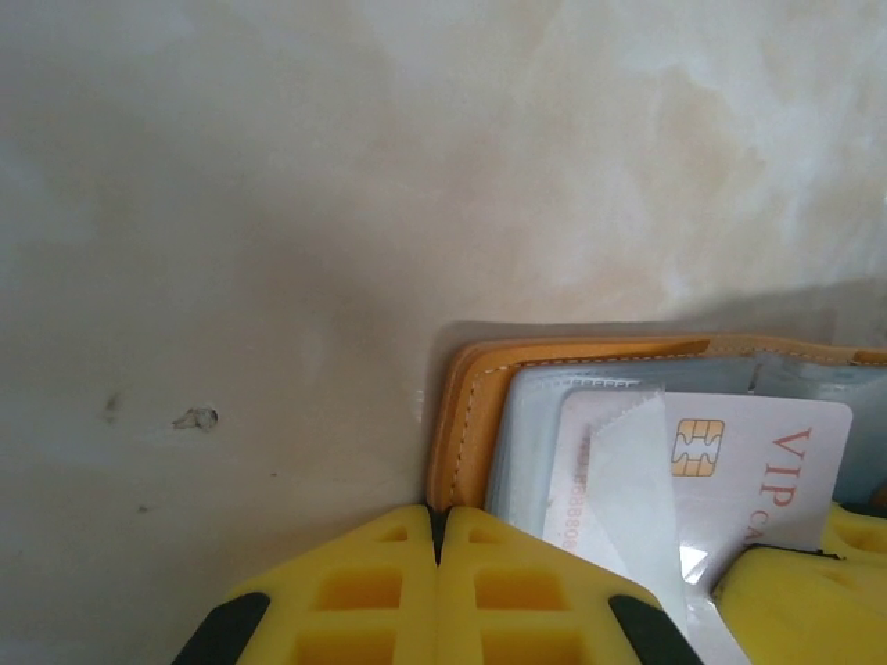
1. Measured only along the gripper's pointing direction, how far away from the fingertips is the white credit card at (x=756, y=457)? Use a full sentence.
The approach depth from the fingertips to the white credit card at (x=756, y=457) is about 10 mm.
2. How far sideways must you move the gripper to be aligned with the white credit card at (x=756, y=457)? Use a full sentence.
The left/right gap between the gripper fingers and the white credit card at (x=756, y=457) measures 57 mm to the right.
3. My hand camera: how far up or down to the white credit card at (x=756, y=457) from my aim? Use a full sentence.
For the arm to point straight at the white credit card at (x=756, y=457), its up/down shift in the gripper's own frame is 9 mm up.
